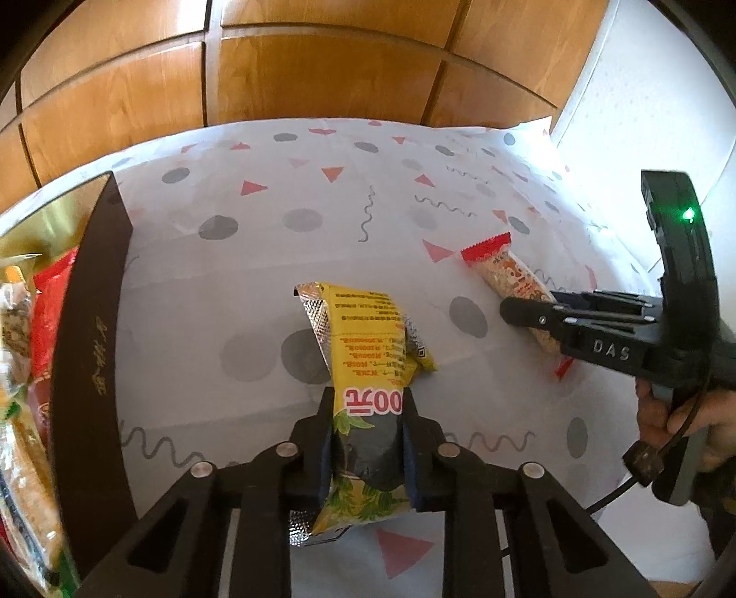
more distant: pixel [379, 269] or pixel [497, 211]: Pixel [497, 211]
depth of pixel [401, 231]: 8.4 inches
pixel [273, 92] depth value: 12.3 inches
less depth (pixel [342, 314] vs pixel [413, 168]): Pixel [342, 314]
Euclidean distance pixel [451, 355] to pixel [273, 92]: 17.5 inches
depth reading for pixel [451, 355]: 6.1 inches
